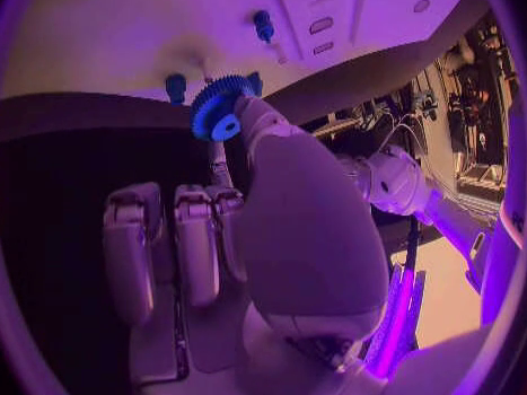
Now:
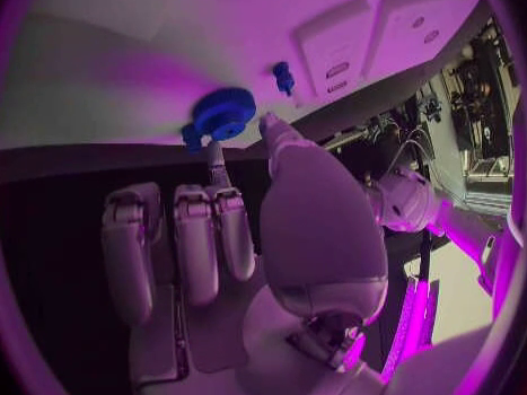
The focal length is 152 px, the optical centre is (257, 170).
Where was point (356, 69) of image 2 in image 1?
[341, 30]
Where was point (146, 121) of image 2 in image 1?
[131, 68]
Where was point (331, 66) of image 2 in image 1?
[313, 19]
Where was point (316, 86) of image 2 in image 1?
[300, 43]
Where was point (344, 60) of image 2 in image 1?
[327, 15]
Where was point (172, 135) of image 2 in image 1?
[156, 88]
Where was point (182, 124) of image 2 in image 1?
[165, 75]
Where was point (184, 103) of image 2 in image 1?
[167, 49]
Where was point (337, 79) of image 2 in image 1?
[322, 38]
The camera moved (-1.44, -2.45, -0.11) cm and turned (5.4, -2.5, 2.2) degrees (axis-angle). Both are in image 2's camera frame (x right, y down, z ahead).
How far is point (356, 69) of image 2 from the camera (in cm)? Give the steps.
Match in image 1: (341, 30)
Lens distortion: too large to triangulate
Depth by eye ≈ 12.9 cm
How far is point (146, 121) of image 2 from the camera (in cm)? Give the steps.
Match in image 1: (131, 68)
Lens distortion: too large to triangulate
Depth by eye ≈ 10.8 cm
